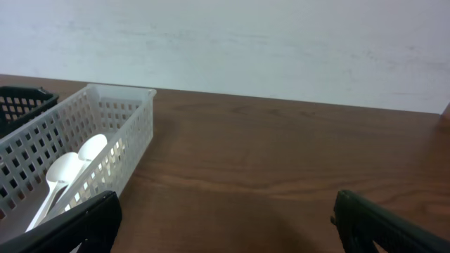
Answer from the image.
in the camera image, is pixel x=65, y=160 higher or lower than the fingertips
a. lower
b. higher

b.

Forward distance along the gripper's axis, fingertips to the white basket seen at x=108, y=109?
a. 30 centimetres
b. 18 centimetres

a.

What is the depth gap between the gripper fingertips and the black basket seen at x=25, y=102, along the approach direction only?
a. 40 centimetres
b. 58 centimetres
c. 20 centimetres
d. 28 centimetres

d.

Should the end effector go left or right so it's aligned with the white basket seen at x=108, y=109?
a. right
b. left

b.

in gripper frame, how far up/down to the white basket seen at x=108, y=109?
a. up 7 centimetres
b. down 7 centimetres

b.

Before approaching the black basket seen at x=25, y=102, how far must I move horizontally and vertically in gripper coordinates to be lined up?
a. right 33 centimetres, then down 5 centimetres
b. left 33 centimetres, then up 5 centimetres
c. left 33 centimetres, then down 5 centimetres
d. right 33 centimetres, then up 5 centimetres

c.

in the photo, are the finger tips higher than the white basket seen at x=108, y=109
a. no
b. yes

a.

